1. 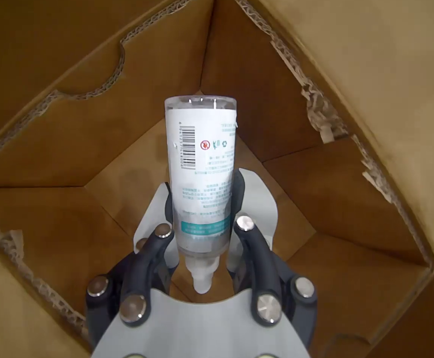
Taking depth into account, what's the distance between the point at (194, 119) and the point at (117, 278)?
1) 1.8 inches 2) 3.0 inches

2)

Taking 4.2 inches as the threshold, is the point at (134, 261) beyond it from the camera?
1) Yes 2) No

2)

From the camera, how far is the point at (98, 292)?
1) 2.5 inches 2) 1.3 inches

1)

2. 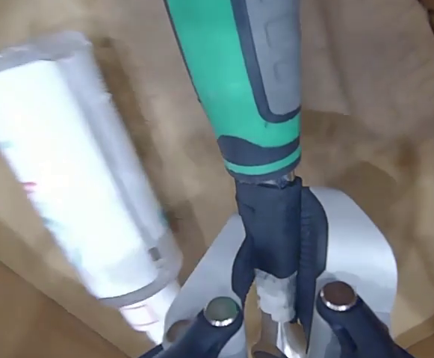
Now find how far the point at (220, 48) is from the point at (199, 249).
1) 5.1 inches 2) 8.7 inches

1)

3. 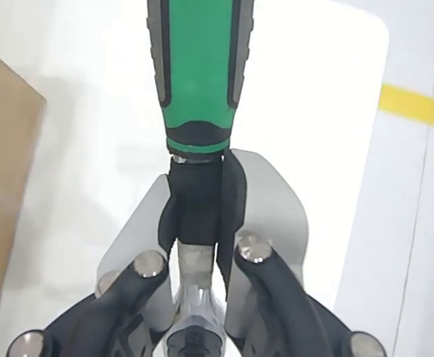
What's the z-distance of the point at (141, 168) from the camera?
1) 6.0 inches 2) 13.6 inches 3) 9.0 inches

2)

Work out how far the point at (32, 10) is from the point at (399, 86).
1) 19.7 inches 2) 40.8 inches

2)

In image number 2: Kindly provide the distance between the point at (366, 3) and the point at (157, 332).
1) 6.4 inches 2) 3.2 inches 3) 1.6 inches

1)

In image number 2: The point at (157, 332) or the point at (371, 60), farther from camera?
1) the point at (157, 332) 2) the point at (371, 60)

1)

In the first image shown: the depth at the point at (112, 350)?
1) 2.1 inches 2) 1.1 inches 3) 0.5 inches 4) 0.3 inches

1)

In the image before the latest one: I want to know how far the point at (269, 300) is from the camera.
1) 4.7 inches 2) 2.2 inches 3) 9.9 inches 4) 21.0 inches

1)

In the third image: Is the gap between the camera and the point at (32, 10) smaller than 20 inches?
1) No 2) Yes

2)

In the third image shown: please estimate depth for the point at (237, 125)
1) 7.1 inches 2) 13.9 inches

2)

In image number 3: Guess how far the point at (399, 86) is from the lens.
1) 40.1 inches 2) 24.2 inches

1)

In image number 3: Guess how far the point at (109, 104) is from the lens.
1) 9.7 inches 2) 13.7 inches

2)

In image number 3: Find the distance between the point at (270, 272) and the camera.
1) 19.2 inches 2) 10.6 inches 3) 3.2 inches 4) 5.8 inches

3)

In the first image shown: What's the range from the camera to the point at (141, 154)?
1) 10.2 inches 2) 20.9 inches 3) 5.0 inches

1)

